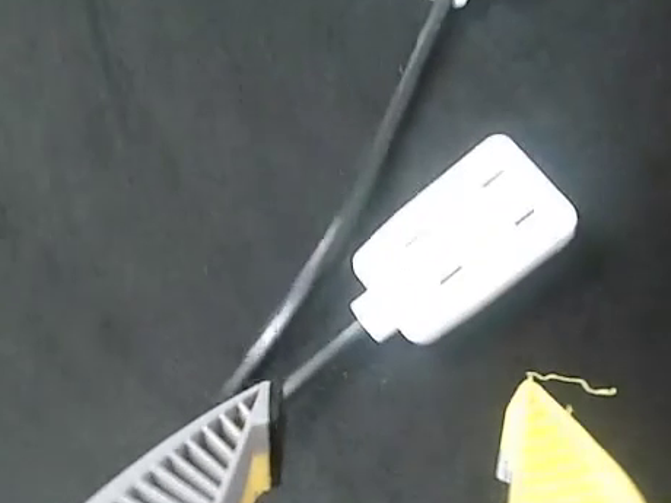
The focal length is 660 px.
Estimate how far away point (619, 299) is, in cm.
16.5
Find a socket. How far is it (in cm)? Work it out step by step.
Location: (464, 241)
Opposite edges: (362, 326), (544, 175)
Apparent span = √((544 − 362)² + (326 − 175)²) = 236 px
Real span ≈ 5.8 cm
Depth = focal length × real span ÷ apparent span = 660 × 5.8 ÷ 236 = 16.2 cm
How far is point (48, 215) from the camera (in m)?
0.22
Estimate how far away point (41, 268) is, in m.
0.21
